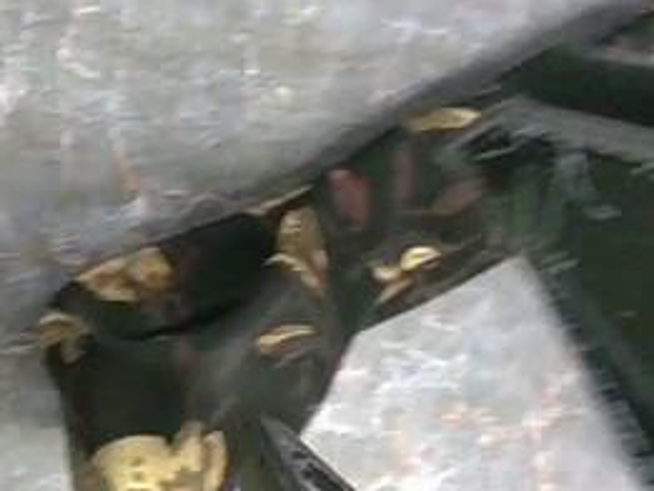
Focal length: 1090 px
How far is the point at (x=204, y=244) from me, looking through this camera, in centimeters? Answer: ~18.4 cm.
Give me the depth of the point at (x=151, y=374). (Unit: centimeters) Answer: ~14.7 cm.
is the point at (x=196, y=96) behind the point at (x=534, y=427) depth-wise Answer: No.
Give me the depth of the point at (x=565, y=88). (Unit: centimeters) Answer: ~20.6 cm.
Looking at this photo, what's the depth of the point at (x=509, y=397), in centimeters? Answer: ~32.9 cm.
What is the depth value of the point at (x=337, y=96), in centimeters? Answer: ~21.7 cm.
